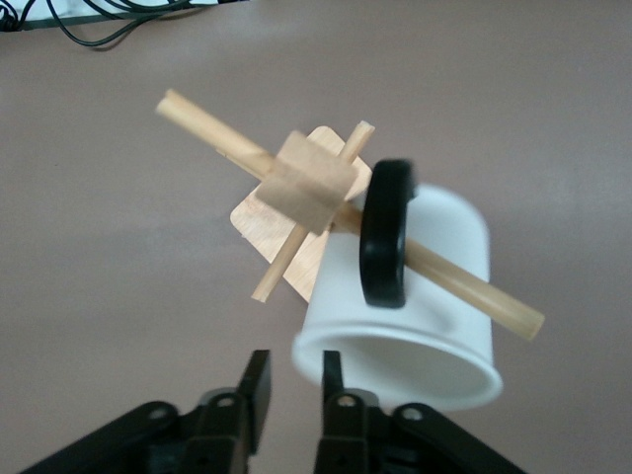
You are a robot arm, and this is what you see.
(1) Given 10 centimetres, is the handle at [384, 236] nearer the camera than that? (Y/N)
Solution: N
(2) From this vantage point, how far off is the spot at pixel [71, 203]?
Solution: 46.6 centimetres
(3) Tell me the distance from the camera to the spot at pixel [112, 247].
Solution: 46.5 centimetres
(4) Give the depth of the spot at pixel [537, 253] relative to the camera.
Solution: 45.1 centimetres
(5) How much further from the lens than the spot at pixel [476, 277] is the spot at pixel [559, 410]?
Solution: 32.1 centimetres
